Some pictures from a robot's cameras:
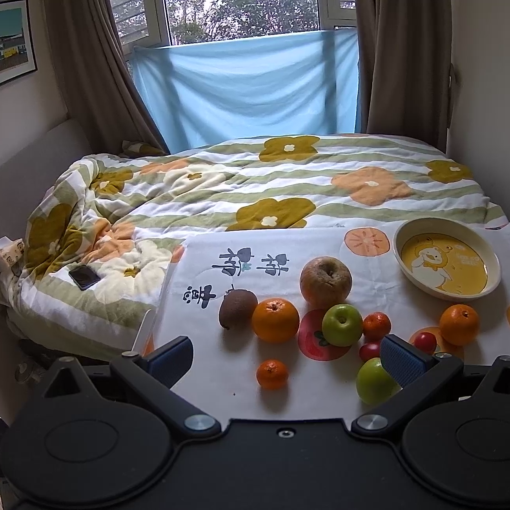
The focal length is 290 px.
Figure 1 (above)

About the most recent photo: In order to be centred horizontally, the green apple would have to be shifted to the left.
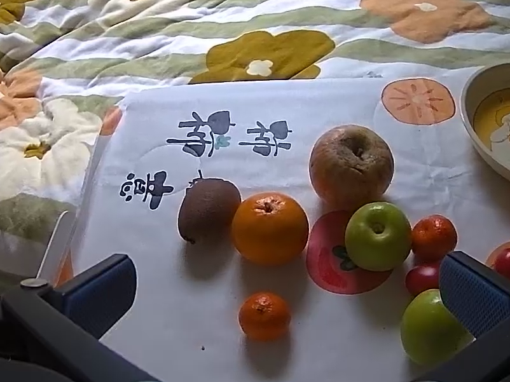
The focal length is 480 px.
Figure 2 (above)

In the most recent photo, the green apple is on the right.
